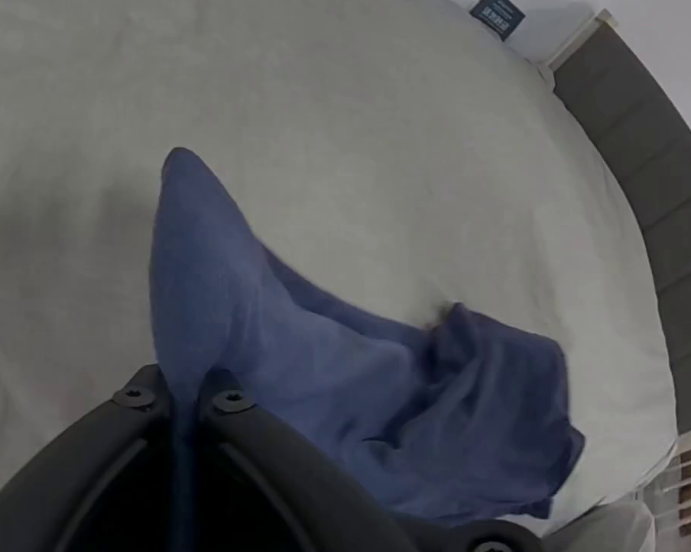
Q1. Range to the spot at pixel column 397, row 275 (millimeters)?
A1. 369

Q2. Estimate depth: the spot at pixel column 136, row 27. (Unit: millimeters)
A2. 281

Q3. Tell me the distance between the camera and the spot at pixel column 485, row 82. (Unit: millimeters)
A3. 796

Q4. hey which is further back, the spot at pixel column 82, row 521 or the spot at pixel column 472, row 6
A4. spot at pixel column 472, row 6

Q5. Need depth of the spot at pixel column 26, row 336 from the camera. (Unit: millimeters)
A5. 169

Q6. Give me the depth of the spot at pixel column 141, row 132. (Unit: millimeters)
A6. 252

